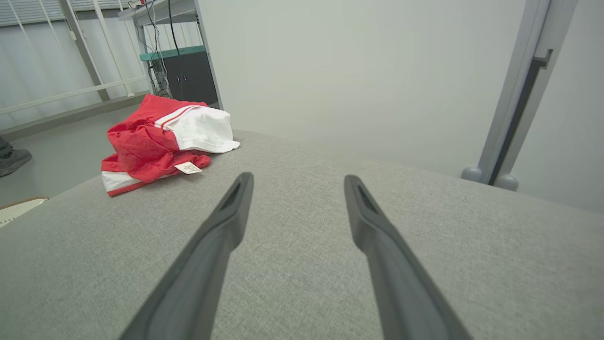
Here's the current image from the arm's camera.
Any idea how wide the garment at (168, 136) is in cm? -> 20 cm
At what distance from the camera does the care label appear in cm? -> 34 cm
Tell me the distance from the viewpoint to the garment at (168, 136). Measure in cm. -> 34 cm
